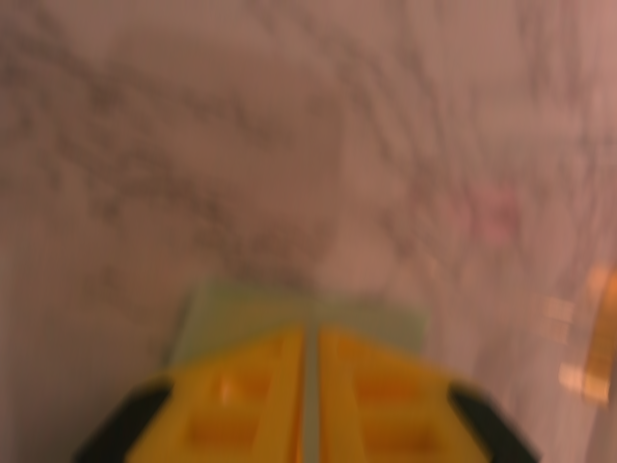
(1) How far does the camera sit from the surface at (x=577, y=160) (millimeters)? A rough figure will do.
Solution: 240 millimeters
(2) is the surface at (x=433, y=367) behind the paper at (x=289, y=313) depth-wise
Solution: No
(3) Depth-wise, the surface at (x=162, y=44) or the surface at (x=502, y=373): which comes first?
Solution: The surface at (x=162, y=44)
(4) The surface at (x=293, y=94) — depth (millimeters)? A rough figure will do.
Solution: 82 millimeters
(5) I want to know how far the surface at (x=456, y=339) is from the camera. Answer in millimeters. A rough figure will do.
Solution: 161 millimeters
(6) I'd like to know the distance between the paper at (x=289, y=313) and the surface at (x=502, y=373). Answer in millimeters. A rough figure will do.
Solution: 175 millimeters
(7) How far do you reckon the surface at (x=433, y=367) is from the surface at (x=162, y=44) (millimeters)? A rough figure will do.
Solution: 75 millimeters
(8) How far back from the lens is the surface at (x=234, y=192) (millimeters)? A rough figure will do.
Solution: 77 millimeters
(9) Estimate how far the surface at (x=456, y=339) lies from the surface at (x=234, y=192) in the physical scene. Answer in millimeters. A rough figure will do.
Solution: 128 millimeters
